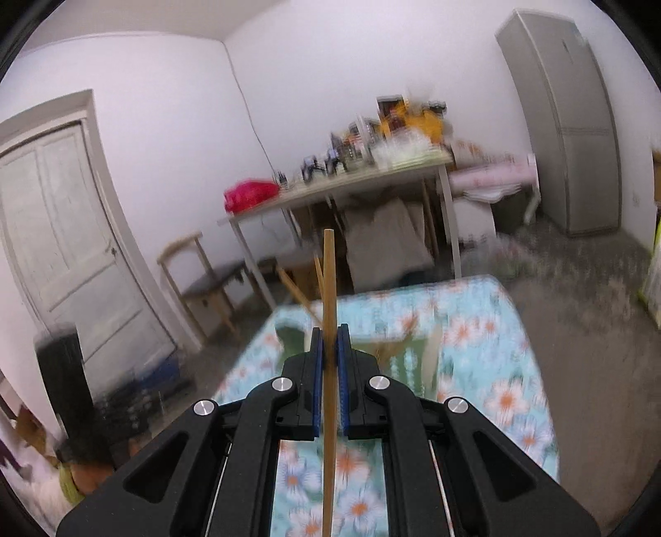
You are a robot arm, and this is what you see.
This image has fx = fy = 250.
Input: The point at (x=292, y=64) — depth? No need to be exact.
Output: 1.79 m.
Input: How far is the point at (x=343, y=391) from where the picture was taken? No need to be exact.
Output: 0.08 m.
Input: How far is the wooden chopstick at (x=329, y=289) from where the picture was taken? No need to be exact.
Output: 0.13 m.
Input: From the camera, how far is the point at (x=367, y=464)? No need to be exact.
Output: 0.25 m.
